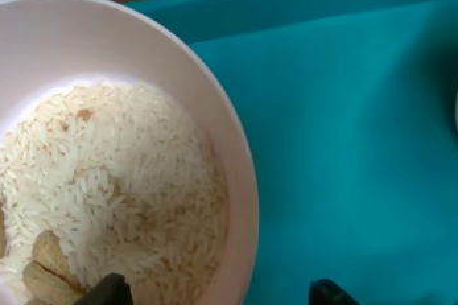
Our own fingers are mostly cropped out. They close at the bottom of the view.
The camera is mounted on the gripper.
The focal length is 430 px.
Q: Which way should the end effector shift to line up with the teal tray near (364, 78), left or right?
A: Right.
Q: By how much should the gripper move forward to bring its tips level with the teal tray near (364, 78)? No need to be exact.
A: 76 mm.
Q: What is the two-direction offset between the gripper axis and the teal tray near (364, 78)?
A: Right 52 mm / up 26 mm.
